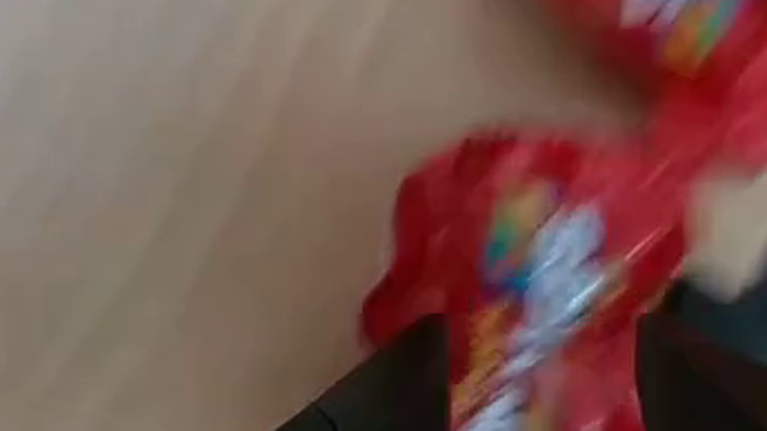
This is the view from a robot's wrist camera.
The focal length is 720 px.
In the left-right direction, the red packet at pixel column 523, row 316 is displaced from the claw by 0.002 m left.
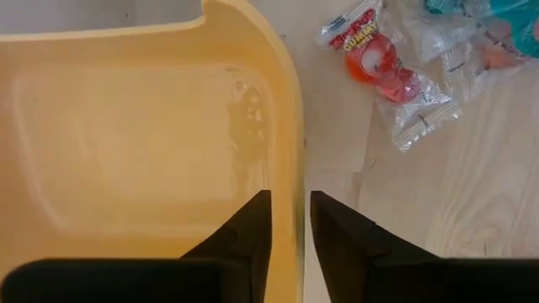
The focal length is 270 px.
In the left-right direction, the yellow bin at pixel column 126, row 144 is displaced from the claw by 0.104 m left.
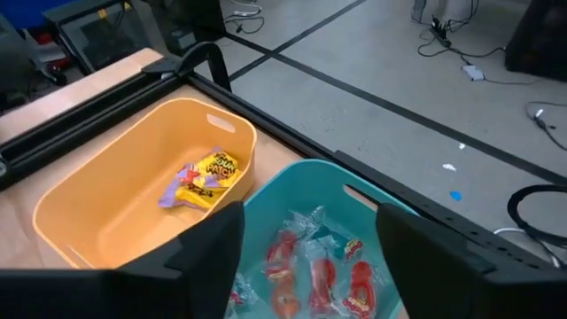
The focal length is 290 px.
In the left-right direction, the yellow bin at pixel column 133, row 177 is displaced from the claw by 0.192 m left.
